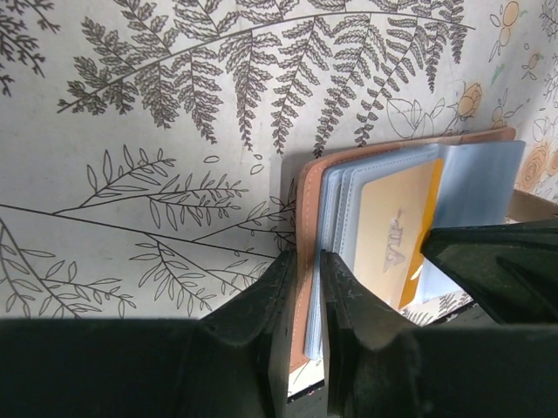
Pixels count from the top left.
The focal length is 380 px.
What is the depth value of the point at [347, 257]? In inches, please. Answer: 6.1 in.
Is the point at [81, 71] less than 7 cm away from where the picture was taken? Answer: No.
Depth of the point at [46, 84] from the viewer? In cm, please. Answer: 9.1 cm.
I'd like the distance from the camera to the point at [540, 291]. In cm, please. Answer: 16.2 cm.
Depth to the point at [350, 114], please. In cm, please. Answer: 14.2 cm.
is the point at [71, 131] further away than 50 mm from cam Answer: Yes.
